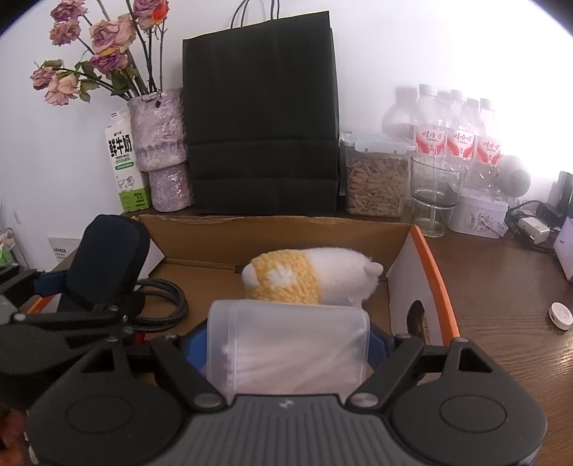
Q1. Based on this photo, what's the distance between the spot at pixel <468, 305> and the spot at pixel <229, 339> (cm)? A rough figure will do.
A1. Looks like 25 centimeters.

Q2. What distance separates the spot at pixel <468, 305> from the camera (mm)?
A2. 237 millimeters or so.

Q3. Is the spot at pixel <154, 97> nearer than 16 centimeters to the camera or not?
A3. no

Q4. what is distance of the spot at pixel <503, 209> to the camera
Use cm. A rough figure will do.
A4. Maybe 32 centimeters.

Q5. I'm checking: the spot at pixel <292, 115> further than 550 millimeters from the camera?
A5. no

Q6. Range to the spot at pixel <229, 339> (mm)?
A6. About 114 millimeters from the camera.

